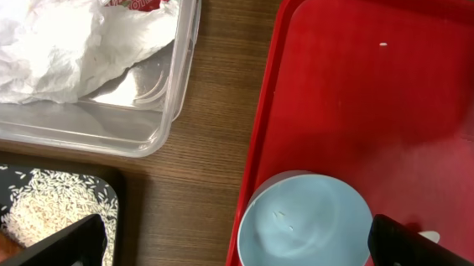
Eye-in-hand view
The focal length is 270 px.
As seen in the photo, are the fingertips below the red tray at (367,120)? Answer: Yes.
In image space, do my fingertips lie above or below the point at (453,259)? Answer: In the image, the fingertips are above the point at (453,259).
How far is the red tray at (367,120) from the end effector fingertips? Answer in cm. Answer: Measured at the fingertips, my distance to the red tray is 21.5 cm.
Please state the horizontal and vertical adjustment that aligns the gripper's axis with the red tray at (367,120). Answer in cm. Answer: The in-plane displacement from the gripper axis to the red tray at (367,120) amounts to 12.4 cm to the right and 3.3 cm down.
